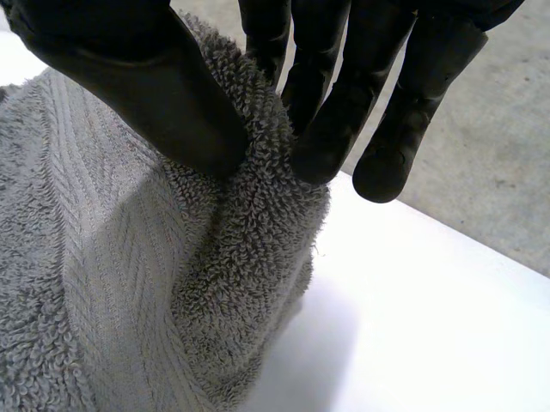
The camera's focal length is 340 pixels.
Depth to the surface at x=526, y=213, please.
55.7 centimeters, roughly.
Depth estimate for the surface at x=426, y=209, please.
I'd say 62.3 centimeters.
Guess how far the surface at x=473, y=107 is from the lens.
Approximately 55.6 centimeters.
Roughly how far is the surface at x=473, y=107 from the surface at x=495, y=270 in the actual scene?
Close to 26.7 centimeters.
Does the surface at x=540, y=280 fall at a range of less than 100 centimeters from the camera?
yes
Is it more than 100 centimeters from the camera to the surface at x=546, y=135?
no
